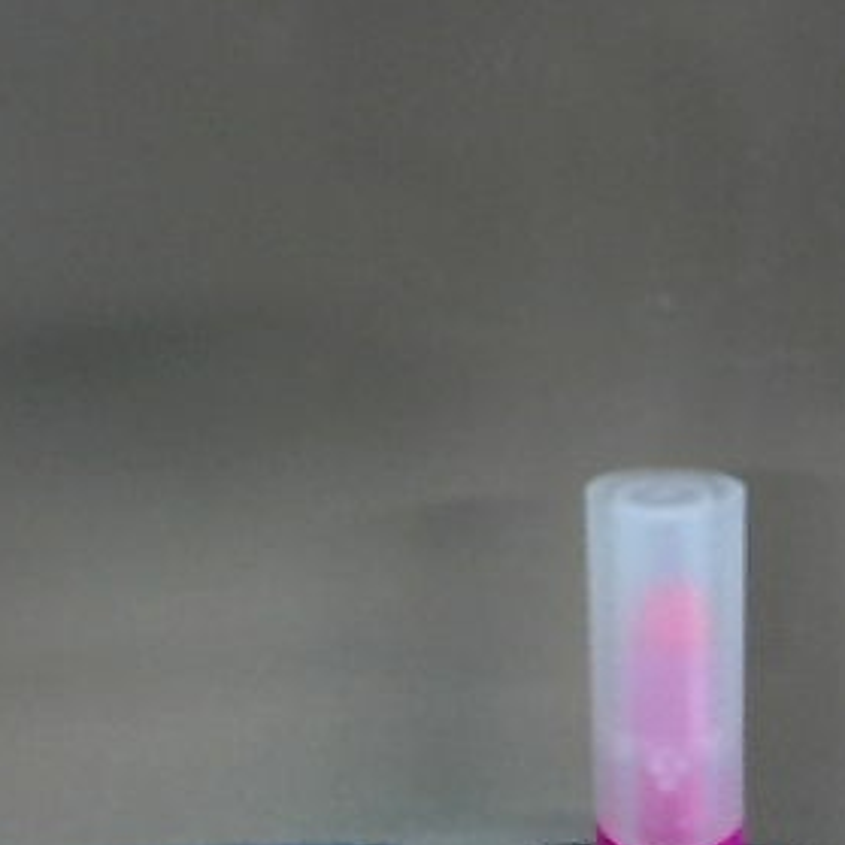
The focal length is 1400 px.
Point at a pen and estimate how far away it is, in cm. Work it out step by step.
Location: (664, 531)
Edges: (598, 811), (740, 811)
Apparent size = 740 - 598 = 142 px
Actual size ≈ 1.4 cm
Distance from the camera = focal length * actual size / apparent size = 1400 * 1.4 / 142 = 13.8 cm
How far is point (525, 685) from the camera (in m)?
0.177
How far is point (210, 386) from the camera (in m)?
0.170
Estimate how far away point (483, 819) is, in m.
0.183
